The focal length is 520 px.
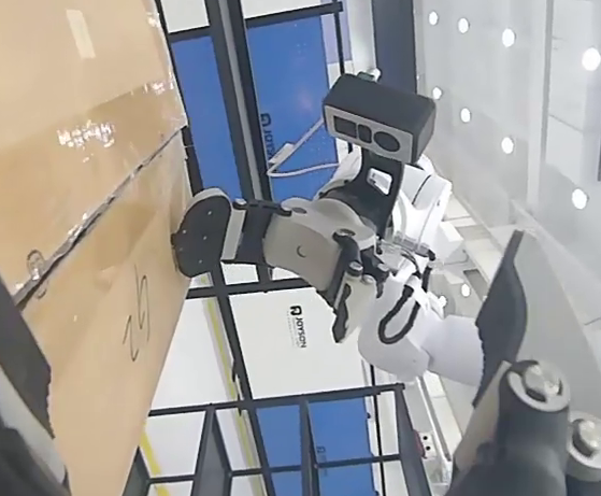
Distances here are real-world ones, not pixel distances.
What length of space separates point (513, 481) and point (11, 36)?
168 millimetres

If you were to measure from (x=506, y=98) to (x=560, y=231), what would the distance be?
1.607 metres

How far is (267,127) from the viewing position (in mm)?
3128

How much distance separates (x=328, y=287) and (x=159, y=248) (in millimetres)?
118

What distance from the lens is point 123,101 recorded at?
245mm

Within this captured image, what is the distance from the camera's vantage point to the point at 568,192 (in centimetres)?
548.3

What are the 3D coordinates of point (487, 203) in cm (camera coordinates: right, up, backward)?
(231.8, 55.1, -654.3)

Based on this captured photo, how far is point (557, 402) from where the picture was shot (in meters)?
0.081

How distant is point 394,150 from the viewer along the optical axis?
12.94 inches

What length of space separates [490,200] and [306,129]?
13.445 ft

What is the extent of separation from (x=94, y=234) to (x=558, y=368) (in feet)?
0.546

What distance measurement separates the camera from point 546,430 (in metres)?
0.077

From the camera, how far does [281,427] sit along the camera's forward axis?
3629 millimetres

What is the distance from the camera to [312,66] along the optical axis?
116.53 inches

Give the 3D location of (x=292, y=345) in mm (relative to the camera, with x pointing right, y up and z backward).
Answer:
(-56, -675, -3631)

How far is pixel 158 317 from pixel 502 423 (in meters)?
0.234

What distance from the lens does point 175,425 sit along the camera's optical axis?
98.19 inches

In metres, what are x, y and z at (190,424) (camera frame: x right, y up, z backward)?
(-0.567, -0.909, -2.673)
